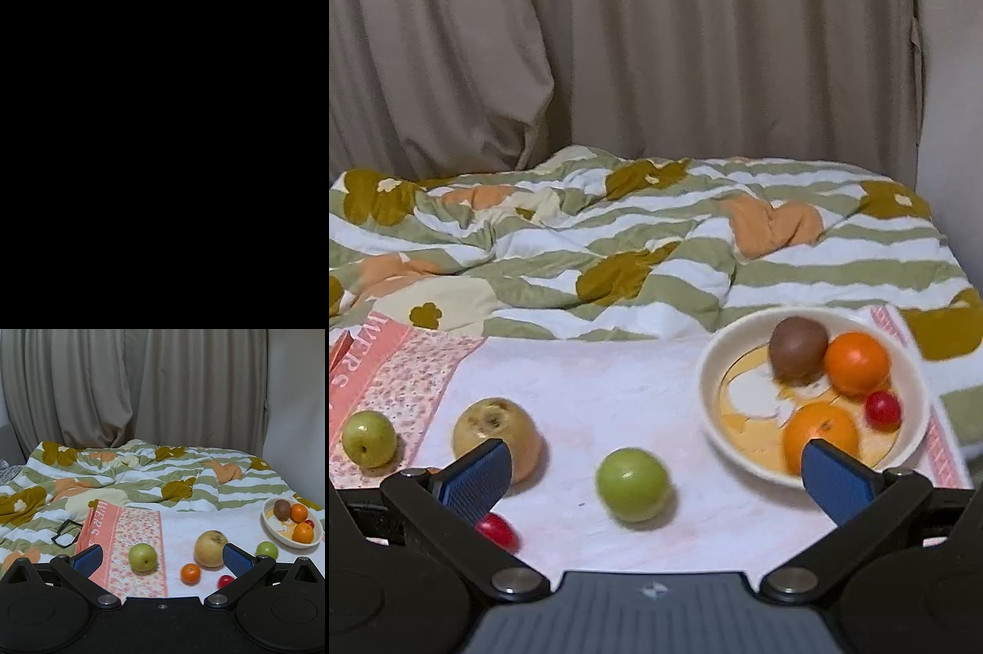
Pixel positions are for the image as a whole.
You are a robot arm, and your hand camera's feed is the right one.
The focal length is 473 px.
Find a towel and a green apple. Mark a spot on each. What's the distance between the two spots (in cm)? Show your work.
Towel: pixel (583, 399), depth ≈ 42.1 cm
Green apple: pixel (634, 484), depth ≈ 30.3 cm
Gap in the image plane ≈ 6.5 cm
Depth gap = 42.1 - 30.3 = 11.8 cm
Total distance = √(gap in the image plane² + depth gap²) = √(6.5² + 11.8²) = 13.5 cm
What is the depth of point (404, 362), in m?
0.488
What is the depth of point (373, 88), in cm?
120.1
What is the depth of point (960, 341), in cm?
53.6
